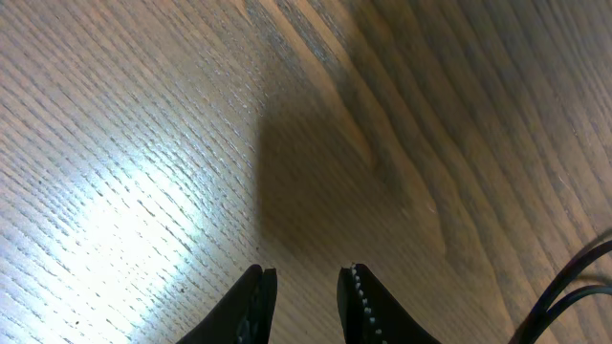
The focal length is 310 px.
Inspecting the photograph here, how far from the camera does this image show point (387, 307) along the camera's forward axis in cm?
6.9

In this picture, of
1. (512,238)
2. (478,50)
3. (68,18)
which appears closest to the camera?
(68,18)

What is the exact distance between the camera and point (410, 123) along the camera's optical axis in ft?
0.440

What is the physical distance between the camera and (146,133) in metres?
0.119

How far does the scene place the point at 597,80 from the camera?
0.472ft

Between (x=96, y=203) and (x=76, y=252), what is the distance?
0.90 inches

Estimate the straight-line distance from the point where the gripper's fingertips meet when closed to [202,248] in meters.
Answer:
0.057

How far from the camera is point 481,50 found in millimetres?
132

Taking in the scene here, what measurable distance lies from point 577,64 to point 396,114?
8.9 cm

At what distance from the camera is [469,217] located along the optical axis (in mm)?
148

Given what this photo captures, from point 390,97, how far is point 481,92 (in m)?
0.042

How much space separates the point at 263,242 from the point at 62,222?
79 millimetres

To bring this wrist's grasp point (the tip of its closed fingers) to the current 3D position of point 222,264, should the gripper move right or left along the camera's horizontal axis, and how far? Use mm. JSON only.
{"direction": "left", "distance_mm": 36}

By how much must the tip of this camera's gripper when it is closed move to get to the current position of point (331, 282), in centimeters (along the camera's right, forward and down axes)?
(1.2, 4.8, 1.7)

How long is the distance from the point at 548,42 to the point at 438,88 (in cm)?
5.5

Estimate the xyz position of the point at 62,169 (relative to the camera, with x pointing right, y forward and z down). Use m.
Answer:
(-0.093, 0.117, -0.001)

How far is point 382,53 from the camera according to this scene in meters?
0.126

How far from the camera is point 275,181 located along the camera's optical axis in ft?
0.427

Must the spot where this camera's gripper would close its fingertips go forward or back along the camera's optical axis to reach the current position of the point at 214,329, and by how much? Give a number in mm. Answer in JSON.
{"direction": "back", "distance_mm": 37}

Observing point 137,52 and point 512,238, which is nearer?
point 137,52

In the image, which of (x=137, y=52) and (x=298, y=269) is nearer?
(x=137, y=52)

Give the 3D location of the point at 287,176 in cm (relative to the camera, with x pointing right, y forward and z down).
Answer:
(-0.9, 13.0, 0.2)

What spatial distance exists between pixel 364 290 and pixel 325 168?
64 mm

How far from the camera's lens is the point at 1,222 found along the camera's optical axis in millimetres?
117

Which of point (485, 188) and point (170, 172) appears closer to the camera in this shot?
point (170, 172)

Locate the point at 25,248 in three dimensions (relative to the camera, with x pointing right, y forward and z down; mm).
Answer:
(-111, 120, 30)

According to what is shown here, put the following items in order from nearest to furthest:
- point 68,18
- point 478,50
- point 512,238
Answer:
point 68,18 < point 478,50 < point 512,238
